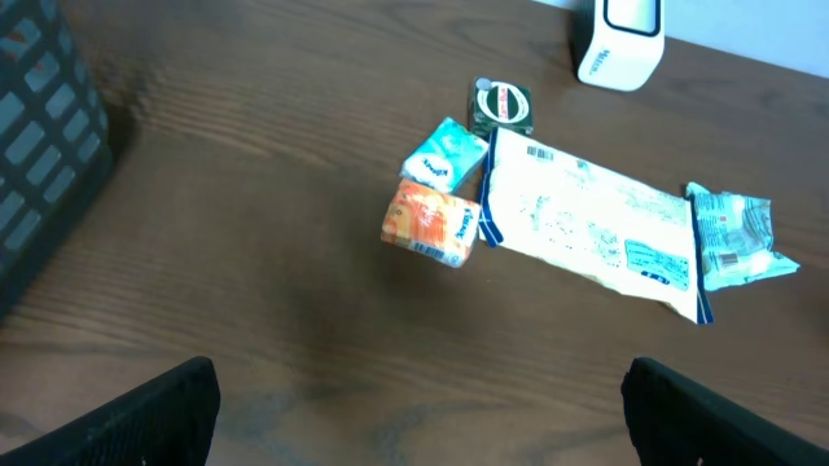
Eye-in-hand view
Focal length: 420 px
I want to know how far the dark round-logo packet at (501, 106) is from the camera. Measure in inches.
Somewhere near 16.8 inches.
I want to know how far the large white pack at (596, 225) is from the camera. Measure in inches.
Somewhere near 14.3 inches.
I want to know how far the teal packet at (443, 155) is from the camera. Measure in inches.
Somewhere near 14.8 inches.
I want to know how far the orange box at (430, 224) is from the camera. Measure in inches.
Somewhere near 13.6 inches.
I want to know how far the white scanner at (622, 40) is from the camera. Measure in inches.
Somewhere near 18.2 inches.
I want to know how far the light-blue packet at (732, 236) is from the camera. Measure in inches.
Somewhere near 15.4 inches.
